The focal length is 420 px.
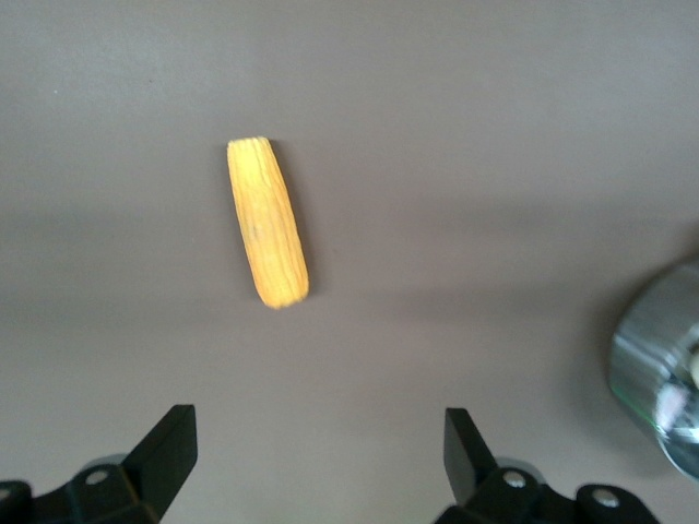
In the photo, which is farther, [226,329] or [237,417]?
[237,417]

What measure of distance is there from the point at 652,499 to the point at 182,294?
606mm

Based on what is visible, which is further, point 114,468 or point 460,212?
point 460,212

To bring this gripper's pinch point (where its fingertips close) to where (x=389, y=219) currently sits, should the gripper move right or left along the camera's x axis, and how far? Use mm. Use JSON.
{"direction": "right", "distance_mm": 46}

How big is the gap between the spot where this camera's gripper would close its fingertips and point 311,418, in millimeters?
335

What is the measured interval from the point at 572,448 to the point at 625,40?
0.428m

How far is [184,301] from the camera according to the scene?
43.3 centimetres

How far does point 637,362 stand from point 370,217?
0.962 feet

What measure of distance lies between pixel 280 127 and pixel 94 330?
290 mm

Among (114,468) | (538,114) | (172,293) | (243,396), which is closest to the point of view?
(114,468)

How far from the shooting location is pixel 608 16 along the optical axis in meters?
0.353

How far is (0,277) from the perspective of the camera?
42.5 cm

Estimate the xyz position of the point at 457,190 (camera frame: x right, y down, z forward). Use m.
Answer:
(0.099, -0.069, 0.397)

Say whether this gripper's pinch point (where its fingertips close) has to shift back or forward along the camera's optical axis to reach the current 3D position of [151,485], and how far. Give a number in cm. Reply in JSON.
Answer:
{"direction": "back", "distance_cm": 4.8}

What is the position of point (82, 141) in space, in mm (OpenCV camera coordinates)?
(-247, -112, 384)

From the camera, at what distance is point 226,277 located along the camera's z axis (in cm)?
42.5

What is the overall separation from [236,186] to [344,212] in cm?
10.2

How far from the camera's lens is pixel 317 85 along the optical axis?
1.213 feet

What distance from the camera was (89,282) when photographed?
1.398ft

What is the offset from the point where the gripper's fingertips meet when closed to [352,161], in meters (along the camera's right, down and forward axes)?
(0.011, -0.154, 0.226)

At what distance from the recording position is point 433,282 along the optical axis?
426mm

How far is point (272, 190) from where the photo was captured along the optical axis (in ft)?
1.192

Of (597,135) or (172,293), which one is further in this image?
(172,293)

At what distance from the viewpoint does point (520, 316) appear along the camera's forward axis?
0.437 metres

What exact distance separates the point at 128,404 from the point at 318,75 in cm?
40.5

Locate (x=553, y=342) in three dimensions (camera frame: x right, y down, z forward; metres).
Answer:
(0.214, 0.084, 0.447)

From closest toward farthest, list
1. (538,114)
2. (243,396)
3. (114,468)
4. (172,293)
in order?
(114,468)
(538,114)
(172,293)
(243,396)
